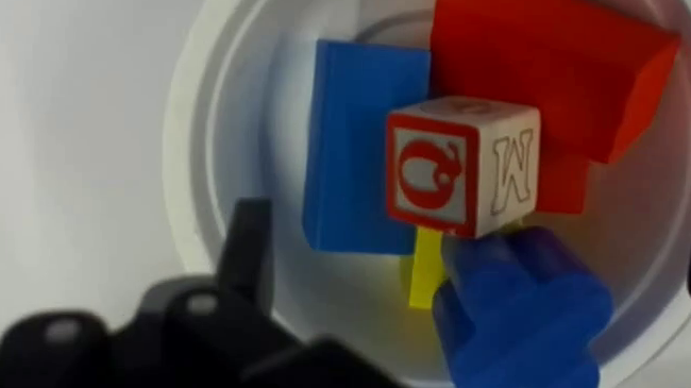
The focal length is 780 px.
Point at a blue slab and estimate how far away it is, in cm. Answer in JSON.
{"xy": [368, 74], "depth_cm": 22.9}
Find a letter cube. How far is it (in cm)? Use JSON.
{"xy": [462, 140], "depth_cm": 20.1}
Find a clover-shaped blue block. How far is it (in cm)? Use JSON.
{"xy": [520, 305], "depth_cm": 19.1}
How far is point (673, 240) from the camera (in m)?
0.23
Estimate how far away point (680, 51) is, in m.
0.22
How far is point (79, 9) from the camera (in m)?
0.26
